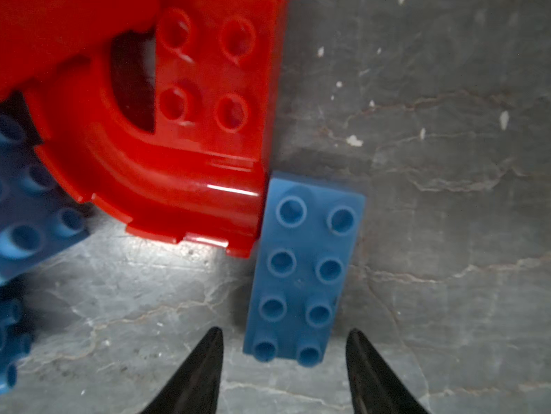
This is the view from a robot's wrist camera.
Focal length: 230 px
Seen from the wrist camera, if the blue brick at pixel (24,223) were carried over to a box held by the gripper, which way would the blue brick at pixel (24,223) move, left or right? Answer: right
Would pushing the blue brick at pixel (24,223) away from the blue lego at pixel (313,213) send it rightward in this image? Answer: no
